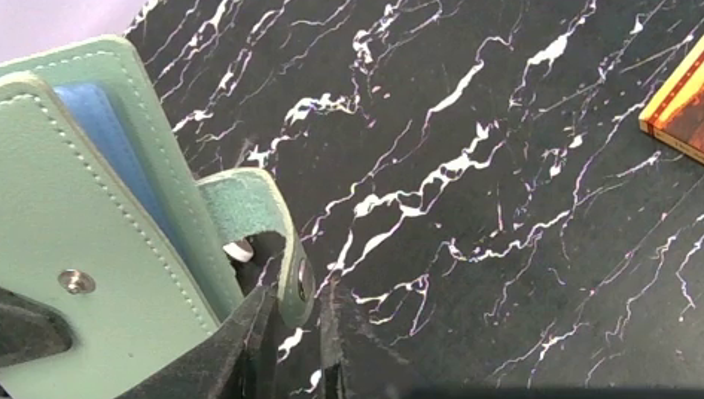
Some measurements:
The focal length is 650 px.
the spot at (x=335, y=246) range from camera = 46.7cm.
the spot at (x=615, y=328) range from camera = 36.8cm.
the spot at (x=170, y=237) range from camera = 15.0cm.
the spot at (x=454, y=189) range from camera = 43.9cm.
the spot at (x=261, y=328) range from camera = 11.5cm.
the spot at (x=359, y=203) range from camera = 46.9cm.
